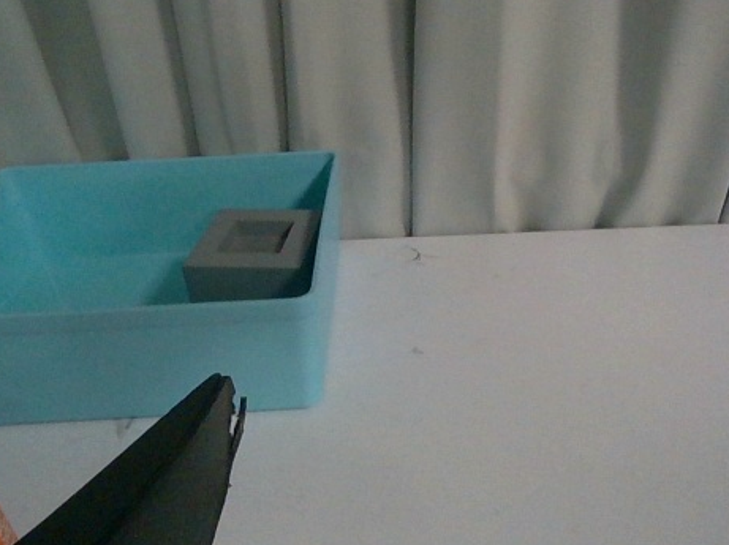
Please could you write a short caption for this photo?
Tabletop scene in front of a curtain
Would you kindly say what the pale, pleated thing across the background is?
A curtain
how far away is the white table near (x=570, y=310) from the camera in this shot
Use inches. No need to be exact. Digits only.
21
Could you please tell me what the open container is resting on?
The open container is resting on a white table.
